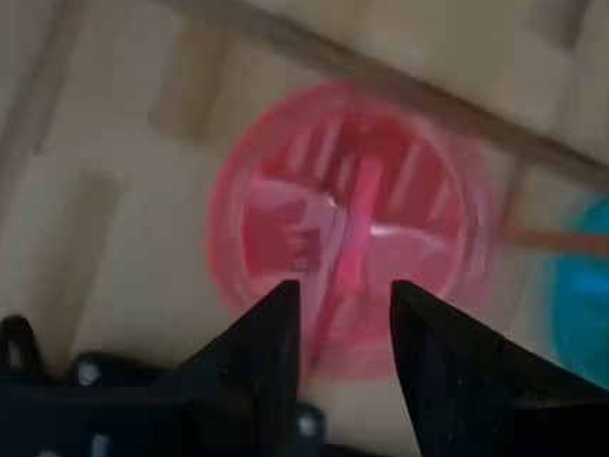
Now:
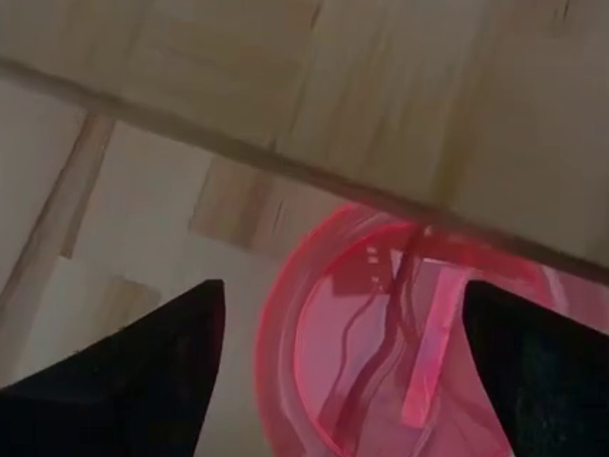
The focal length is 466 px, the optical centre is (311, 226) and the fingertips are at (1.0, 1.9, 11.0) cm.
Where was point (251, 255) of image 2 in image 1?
[199, 153]
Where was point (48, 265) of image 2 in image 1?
[21, 162]
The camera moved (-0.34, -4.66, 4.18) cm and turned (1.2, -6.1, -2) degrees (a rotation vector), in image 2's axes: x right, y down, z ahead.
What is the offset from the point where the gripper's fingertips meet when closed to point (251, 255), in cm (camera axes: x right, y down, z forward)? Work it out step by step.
Same point in image 1: (199, 153)
Lens distortion: small
Without the rotation = (199, 153) rotated by (-1.2, 6.1, 2) degrees = (253, 161)
Parallax in y = 161 - 255 = -94 px
Pixels from centre = 161 - 226 = -65 px
Depth = (focal length * move down - pixels from centre * move ahead) / parallax = (466 * (-4.66) - (-65) * 4.18) / (-94) = (-2171.56 - (-271.7)) / (-94) = -1899.86 / (-94) = 20.2 cm
Right of the camera = (x - centre x) * depth / focal length = (251 - 311) * 20.2 / 466 = -2.6 cm
Down from the camera = (y - centre y) * depth / focal length = (255 - 226) * 20.2 / 466 = 1.3 cm
Offset = (right, down, depth) - fingertips = (-2.6, 1.3, 20.2) - (1.0, 1.9, 11.0) = (-3.6, -0.6, 9.2) cm
Is that point where the fingertips would close? no
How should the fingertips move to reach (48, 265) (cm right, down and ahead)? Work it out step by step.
Same point in image 1: (21, 162)
Lens distortion: small
Without the rotation = (21, 162) rotated by (-1.2, 6.1, 2) degrees = (88, 167)
Parallax in y = 167 - 265 = -98 px
Pixels from centre = 167 - 226 = -59 px
Depth = (focal length * move down - pixels from centre * move ahead) / parallax = (466 * (-4.66) - (-59) * 4.18) / (-98) = (-2171.56 - (-246.62)) / (-98) = -1924.94 / (-98) = 19.6 cm
Right of the camera ~ -11.2 cm
Down from the camera ~ 1.7 cm
Offset = (right, down, depth) - fingertips = (-11.2, 1.7, 19.6) - (1.0, 1.9, 11.0) = (-12.2, -0.2, 8.6) cm
Is that point where the fingertips would close? no
